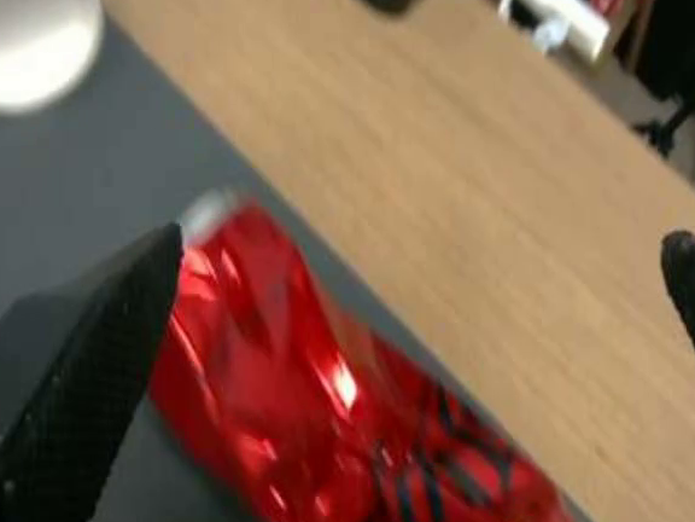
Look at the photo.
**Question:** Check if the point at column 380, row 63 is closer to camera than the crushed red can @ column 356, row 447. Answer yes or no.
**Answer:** No.

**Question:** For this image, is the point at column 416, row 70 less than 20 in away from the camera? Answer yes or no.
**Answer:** Yes.

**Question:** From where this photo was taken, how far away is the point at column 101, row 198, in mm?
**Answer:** 228 mm.

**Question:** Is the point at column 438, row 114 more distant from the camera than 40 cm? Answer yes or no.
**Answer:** No.

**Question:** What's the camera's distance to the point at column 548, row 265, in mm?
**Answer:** 301 mm.

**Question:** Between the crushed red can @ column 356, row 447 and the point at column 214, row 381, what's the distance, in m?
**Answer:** 0.042 m.

